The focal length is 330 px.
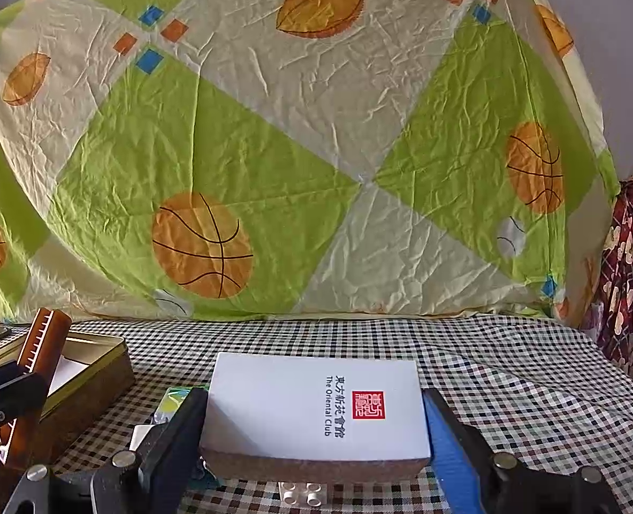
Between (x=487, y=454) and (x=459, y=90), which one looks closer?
(x=487, y=454)

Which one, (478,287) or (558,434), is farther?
(478,287)

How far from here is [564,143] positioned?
0.450m

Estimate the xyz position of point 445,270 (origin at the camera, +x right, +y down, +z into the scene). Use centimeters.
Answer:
(19.6, 1.6, 47.3)

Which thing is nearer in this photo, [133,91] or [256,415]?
[256,415]

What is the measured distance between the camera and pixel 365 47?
1.385ft

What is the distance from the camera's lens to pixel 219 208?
44.7 cm

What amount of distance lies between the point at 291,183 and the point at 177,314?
10.79 inches

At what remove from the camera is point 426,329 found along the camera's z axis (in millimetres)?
449

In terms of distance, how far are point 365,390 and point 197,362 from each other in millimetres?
321

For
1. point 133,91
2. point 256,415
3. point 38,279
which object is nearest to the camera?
point 256,415

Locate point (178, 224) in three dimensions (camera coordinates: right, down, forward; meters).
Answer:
(-0.198, -0.052, 0.447)

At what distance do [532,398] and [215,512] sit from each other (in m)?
0.312

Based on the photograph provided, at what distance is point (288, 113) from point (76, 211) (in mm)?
368

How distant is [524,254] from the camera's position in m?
0.469

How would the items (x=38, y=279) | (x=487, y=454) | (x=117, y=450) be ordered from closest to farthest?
1. (x=487, y=454)
2. (x=117, y=450)
3. (x=38, y=279)

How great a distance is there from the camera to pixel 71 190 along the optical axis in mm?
423

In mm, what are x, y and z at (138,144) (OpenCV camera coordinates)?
(-262, -178, 422)

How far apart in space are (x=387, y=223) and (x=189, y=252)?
28.6 cm

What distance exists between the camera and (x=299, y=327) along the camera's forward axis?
479mm

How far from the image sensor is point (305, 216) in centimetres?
45.5

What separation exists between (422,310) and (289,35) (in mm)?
468

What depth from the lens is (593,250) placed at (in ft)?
1.651
